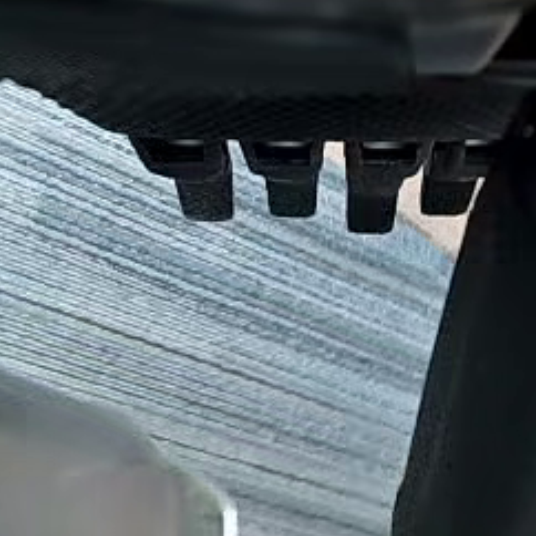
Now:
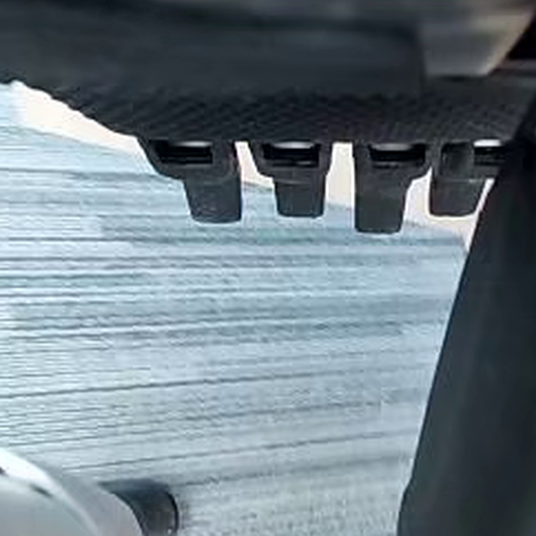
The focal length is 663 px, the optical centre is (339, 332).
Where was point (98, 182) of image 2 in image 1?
hidden
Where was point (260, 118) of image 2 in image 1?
on the gripper
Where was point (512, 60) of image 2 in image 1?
on the gripper
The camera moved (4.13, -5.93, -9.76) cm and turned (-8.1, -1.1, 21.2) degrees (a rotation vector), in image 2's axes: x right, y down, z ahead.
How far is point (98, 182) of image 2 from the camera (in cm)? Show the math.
Match in image 1: hidden, so can't triangulate
Depth by eye ≈ 59.7 cm
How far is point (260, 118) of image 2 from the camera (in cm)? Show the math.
Match in image 1: it moves with the camera, so can't triangulate
Depth by eye ≈ 7.6 cm
